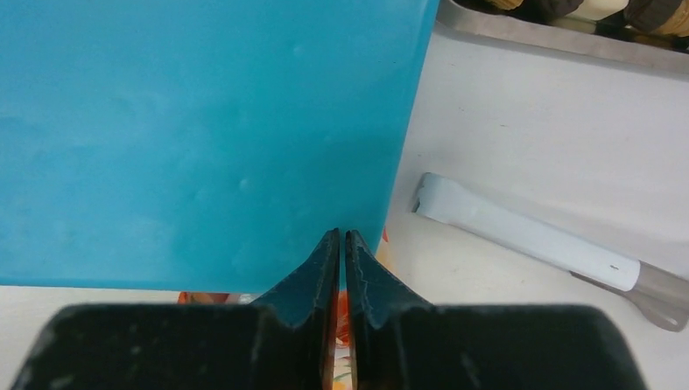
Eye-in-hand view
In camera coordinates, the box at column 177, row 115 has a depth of 0.125 m.
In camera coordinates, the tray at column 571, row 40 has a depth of 0.206 m.
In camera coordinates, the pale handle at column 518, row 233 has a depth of 0.220 m.
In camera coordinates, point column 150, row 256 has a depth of 0.135 m.
